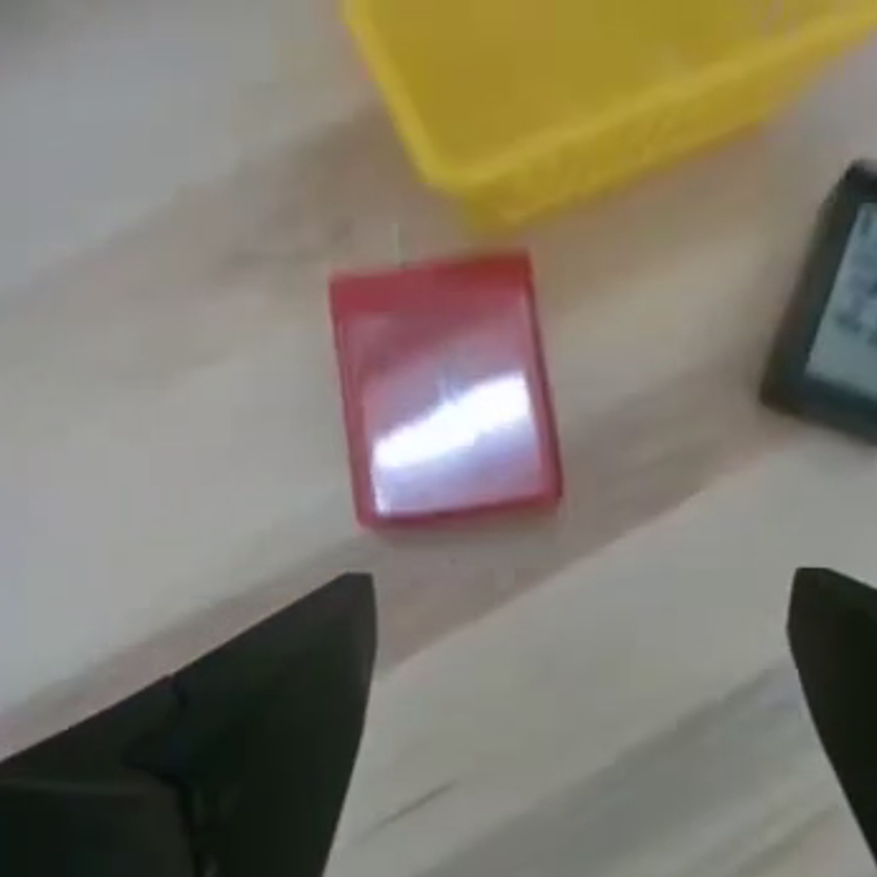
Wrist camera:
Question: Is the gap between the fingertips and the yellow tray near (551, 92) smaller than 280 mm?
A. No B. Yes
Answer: B

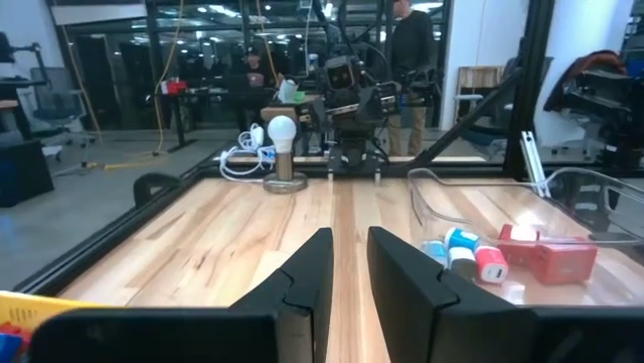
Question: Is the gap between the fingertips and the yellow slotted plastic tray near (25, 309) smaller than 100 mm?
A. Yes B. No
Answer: B

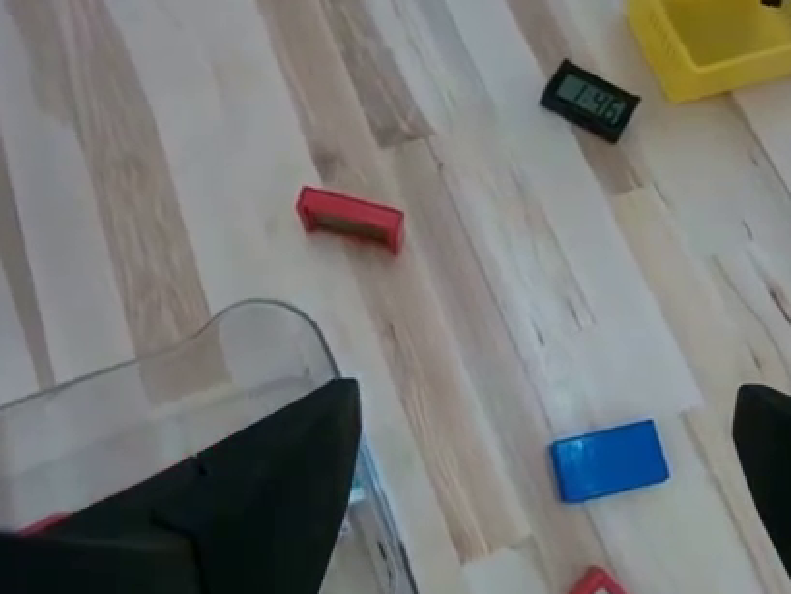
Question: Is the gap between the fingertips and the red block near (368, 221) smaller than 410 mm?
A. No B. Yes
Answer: B

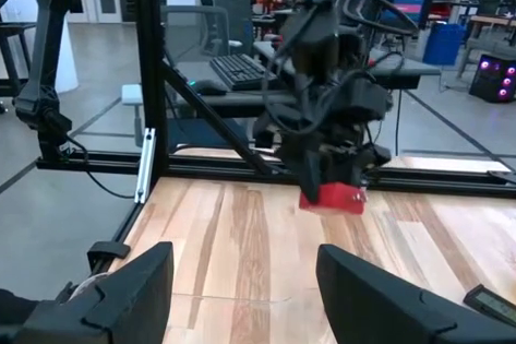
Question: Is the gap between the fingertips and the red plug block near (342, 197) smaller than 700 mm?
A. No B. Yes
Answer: B

